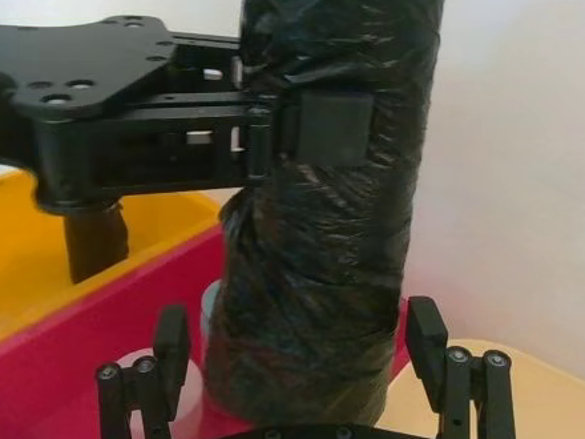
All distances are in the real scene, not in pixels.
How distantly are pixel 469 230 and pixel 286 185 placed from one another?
10.09 inches

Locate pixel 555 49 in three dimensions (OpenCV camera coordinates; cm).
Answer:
(14.8, -9.6, 29.5)

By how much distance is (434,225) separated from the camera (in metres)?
0.389

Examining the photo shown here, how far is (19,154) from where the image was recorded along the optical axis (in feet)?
0.437

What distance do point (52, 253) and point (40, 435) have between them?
0.610ft

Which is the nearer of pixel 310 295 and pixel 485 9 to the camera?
pixel 310 295

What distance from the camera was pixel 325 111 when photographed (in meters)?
0.135

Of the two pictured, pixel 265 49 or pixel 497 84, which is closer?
pixel 265 49

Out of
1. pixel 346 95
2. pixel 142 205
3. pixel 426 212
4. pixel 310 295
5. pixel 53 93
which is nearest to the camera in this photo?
pixel 53 93

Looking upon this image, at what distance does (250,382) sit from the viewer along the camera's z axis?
0.612ft

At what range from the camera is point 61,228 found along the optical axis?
1.540ft

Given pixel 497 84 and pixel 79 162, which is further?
pixel 497 84

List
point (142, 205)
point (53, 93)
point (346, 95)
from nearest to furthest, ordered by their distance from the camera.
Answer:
point (53, 93) < point (346, 95) < point (142, 205)

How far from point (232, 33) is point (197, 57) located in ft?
0.935

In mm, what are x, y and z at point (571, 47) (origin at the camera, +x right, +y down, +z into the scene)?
(154, -96, 289)

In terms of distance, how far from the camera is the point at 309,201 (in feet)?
0.493

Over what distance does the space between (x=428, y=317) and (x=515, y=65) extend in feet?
0.692

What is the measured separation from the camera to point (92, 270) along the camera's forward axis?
41.7 cm

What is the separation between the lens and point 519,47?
306 mm

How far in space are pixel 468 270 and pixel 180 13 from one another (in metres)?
0.328

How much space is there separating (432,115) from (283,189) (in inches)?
9.35

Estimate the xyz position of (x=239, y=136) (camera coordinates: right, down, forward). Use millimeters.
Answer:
(-13, -21, 129)

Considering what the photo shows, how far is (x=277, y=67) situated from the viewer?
0.137m
